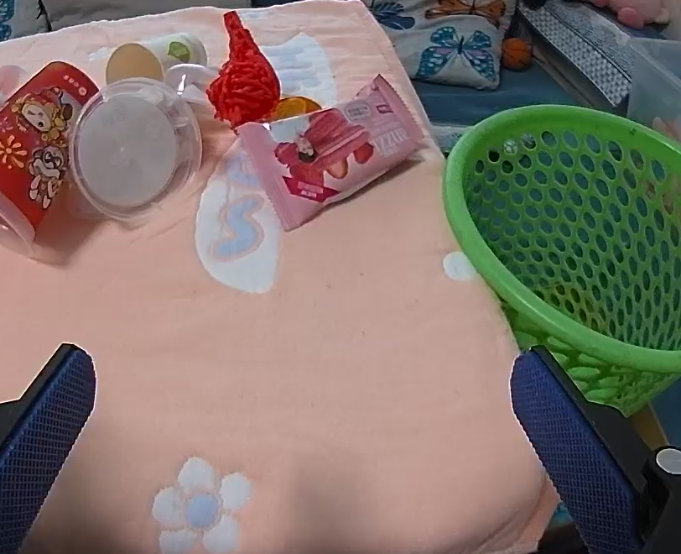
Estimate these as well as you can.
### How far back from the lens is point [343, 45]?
53.9 cm

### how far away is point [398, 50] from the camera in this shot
114.8 cm

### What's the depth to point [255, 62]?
35.0 cm

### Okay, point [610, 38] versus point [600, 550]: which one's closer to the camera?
Point [600, 550]

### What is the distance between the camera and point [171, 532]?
19.2 cm

